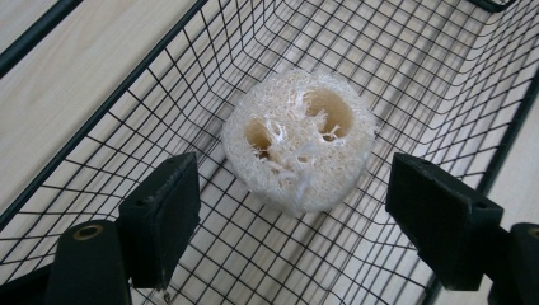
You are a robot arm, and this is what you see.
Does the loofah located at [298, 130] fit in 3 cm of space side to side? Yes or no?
No.
